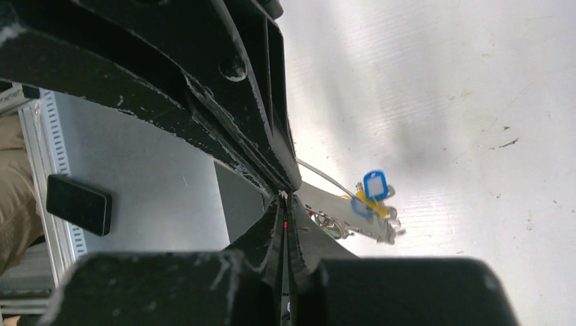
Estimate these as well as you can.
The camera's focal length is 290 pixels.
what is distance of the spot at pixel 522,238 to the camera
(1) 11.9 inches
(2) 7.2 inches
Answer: 1
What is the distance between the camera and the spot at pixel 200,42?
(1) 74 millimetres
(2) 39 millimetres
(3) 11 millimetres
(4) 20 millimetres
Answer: 1
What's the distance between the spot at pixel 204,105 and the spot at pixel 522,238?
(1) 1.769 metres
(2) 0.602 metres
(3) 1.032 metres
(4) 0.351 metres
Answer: 4
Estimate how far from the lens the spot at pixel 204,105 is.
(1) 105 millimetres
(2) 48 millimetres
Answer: 1
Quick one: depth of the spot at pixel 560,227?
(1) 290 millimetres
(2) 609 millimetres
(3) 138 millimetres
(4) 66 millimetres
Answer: 1
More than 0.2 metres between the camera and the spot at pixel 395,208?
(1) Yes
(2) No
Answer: 1
